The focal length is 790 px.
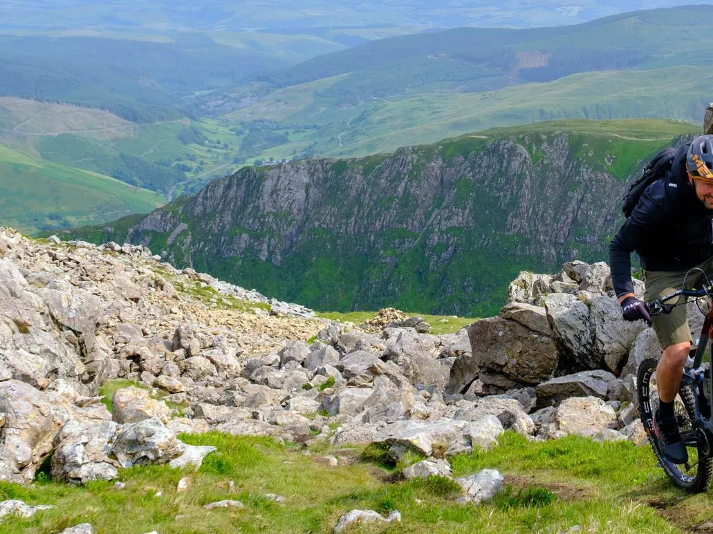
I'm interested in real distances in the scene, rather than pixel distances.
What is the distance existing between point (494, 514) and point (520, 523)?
51 cm

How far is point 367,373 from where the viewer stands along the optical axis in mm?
40458

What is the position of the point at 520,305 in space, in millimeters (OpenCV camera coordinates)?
(6983, 1673, 35062)

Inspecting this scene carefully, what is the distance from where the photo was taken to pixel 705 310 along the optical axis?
515 inches

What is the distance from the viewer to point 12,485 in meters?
15.8

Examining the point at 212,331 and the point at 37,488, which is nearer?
the point at 37,488

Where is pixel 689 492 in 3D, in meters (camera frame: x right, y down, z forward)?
(5.49, 3.77, 13.79)

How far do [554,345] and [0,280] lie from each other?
27.7 m

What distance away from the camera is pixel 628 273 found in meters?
12.9

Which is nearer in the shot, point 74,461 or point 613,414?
point 74,461

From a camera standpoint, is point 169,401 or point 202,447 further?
point 169,401

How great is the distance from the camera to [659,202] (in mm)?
12766

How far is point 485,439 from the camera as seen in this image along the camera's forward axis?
2073 centimetres

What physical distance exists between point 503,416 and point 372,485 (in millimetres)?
9461

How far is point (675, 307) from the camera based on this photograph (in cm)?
1327

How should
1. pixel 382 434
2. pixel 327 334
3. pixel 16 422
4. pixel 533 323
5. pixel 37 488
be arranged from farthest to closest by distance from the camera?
pixel 327 334
pixel 533 323
pixel 382 434
pixel 16 422
pixel 37 488

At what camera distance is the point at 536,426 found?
80.6 ft

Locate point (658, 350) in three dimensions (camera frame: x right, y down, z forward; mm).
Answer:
(10231, 2861, 28209)

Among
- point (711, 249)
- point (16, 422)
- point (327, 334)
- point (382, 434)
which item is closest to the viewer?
point (711, 249)

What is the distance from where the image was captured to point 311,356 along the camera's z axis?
46.7 metres

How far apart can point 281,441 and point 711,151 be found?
52.0 ft

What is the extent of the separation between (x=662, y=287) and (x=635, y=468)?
430cm

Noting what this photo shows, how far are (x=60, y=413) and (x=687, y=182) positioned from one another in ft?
55.1
